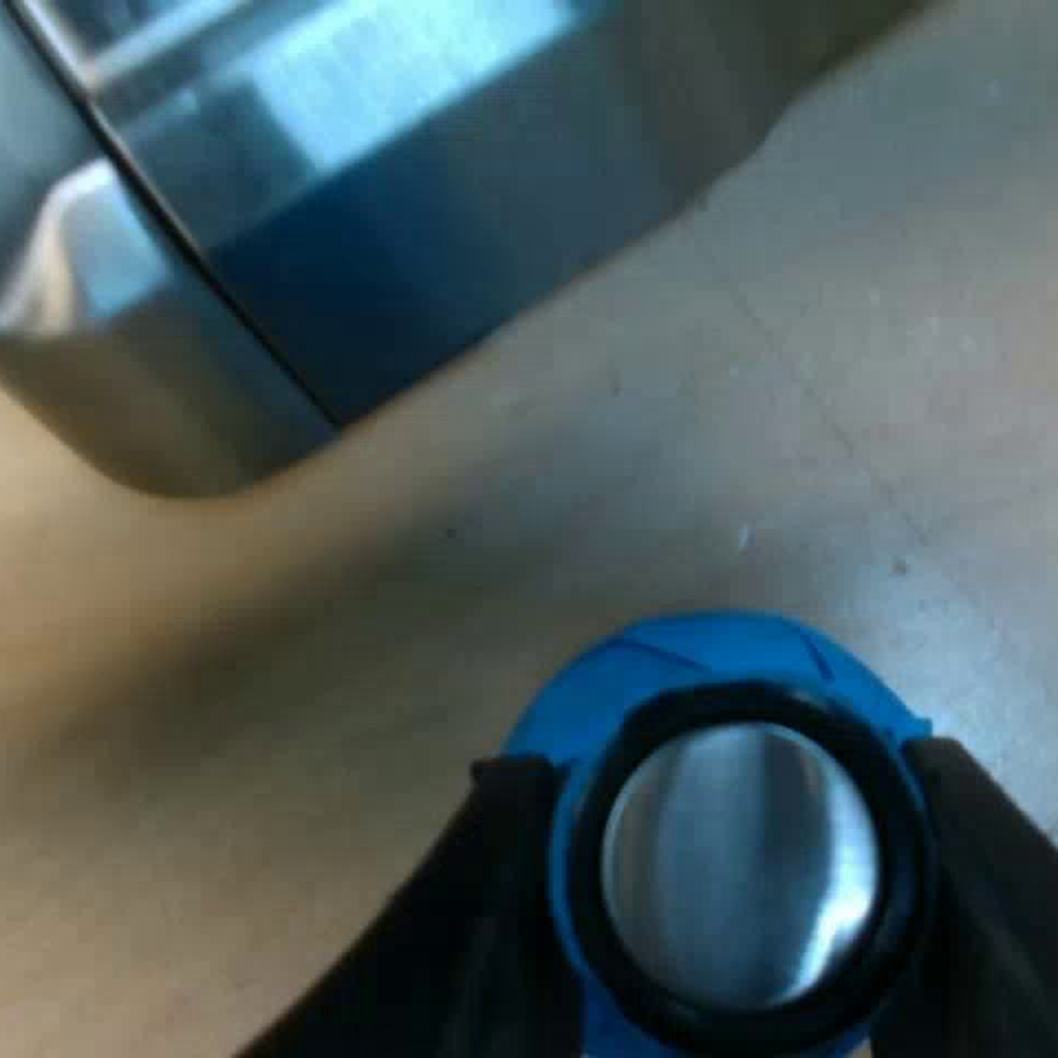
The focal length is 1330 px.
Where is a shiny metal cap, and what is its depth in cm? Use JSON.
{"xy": [739, 854], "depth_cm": 8.7}
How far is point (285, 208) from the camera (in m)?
0.114
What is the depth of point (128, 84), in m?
0.107
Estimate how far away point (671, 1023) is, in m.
0.086
